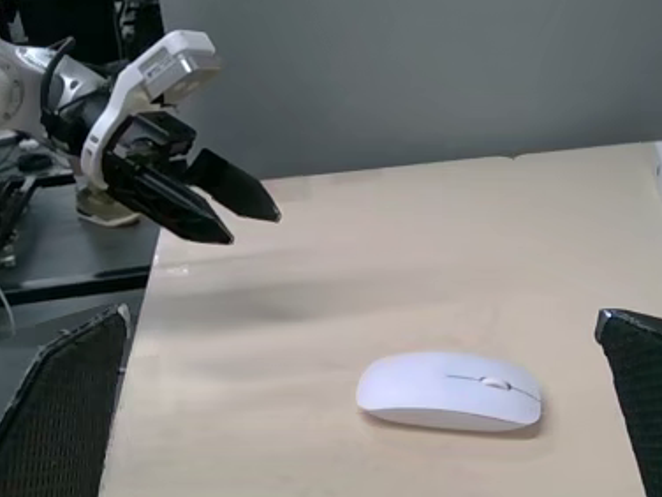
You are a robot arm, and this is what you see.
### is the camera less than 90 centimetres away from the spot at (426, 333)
Yes

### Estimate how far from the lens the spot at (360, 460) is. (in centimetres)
37.6 centimetres

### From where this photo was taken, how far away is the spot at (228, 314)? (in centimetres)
50.6 centimetres

